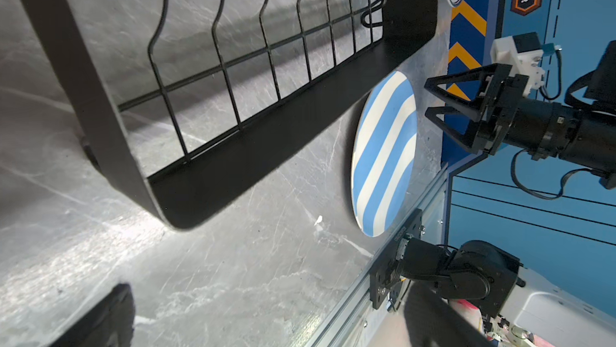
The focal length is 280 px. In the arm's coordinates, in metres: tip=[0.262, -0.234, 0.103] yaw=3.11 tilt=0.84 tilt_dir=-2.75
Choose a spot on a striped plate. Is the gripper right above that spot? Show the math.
Striped plate: pixel (383, 153)
Going straight down, the gripper lands at: (150, 218)
Error right in the picture ≈ 0.311 m
Error up in the picture ≈ -0.010 m, after correcting for the viewing angle (in raw pixels, the point is above the landing spot)
Picture right, in the arm's axes = (cos(yaw), sin(yaw)) = (cos(3.11), sin(3.11)) = (-1.000, 0.032)
Picture up, in the arm's axes = (-sin(yaw), cos(yaw)) = (-0.032, -1.000)
Move = error right × picture right + error up × picture up = 0.311 × (-1.000, 0.032) + (-0.010) × (-0.032, -1.000) = (-0.311, 0.020) m
Target = tip + move = (0.262, -0.234) + (-0.311, 0.020) = (-0.049, -0.214) m
Length of the move = √((-0.311)² + 0.020²) = 0.312 m
Lined up (within 0.02 m)? 0.312 ≥ 0.02, so no
